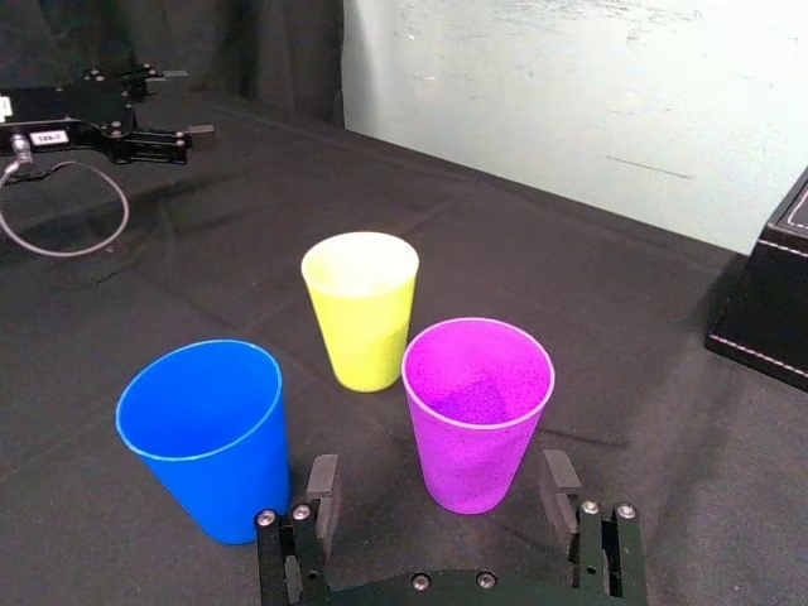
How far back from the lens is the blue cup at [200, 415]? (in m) 0.238 m, roughly.
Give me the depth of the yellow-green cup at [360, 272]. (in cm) 30.7 cm or so.
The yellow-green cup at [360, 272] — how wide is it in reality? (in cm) Around 5.4 cm, I'd say.
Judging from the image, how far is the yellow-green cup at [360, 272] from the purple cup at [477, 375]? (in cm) Roughly 10.2 cm.
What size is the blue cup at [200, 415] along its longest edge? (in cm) About 9.0 cm.
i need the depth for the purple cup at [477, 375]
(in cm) I'd say 25.2 cm.
